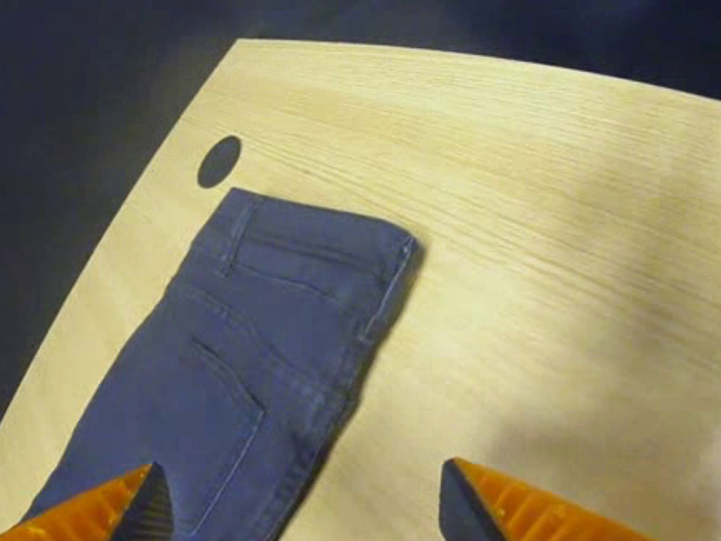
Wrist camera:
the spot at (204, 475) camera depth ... 26.1 centimetres
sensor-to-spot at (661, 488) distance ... 15.7 centimetres
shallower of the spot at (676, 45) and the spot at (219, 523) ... the spot at (219, 523)
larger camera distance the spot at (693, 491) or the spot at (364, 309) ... the spot at (364, 309)
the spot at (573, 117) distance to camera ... 24.7 centimetres
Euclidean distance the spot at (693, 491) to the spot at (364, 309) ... 17.6 centimetres
